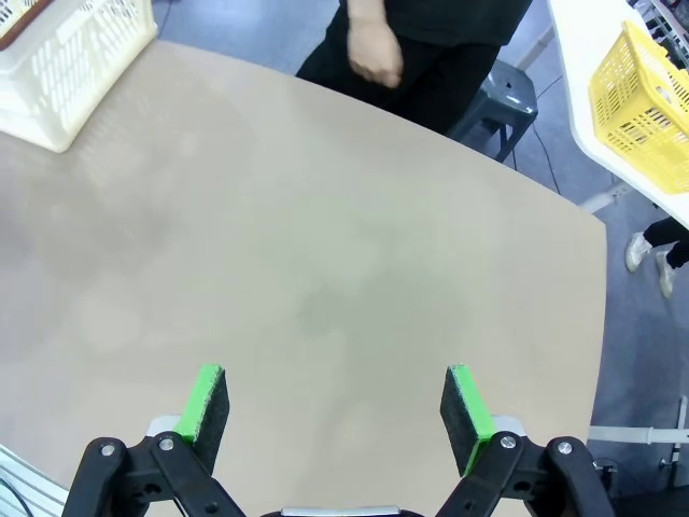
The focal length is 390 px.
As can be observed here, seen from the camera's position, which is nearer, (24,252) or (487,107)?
(24,252)

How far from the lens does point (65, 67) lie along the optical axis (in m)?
0.33

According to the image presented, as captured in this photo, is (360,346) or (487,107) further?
(487,107)

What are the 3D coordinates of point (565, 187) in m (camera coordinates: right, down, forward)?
(1.102, -0.397, 1.719)

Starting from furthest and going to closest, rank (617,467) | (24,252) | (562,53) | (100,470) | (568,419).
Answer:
(617,467), (562,53), (568,419), (24,252), (100,470)

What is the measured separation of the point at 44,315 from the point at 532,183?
2.288ft

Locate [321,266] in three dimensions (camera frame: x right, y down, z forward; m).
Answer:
(-0.029, 0.000, 0.440)

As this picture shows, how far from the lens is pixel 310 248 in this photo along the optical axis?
443mm

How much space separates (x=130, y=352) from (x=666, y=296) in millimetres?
2519

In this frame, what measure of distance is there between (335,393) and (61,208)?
1.310 feet

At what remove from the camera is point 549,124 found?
5.968ft

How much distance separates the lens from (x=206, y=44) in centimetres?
147.5

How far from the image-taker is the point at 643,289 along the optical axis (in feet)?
5.53

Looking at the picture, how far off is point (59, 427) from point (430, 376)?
0.43 meters

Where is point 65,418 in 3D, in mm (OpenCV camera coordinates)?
(-312, 168, 325)

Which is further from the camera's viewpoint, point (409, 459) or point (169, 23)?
point (169, 23)

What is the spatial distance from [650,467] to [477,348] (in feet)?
6.65

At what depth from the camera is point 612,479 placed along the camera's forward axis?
1293 mm

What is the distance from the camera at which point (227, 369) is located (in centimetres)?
38.5

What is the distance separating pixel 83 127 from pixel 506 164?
1674mm

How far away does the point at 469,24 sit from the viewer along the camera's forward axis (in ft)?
1.68

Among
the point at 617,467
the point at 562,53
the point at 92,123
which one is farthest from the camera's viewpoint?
the point at 617,467

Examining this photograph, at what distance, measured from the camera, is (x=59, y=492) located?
0.29m
